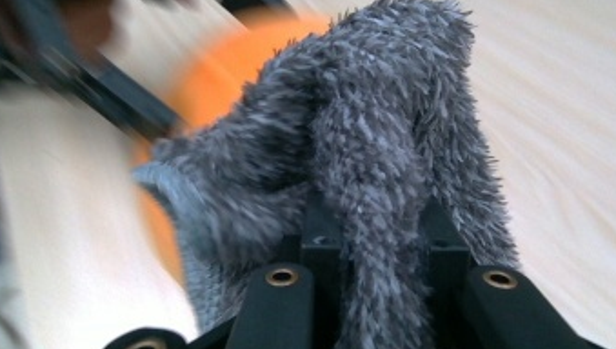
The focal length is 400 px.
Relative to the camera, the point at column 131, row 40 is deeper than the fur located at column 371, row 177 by 24.5 centimetres.
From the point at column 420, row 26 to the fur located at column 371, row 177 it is 4.0 centimetres.
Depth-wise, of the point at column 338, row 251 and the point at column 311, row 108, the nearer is the point at column 338, row 251.
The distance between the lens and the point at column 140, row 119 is 14.5 centimetres.
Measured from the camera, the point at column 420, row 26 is 9.3 centimetres away.
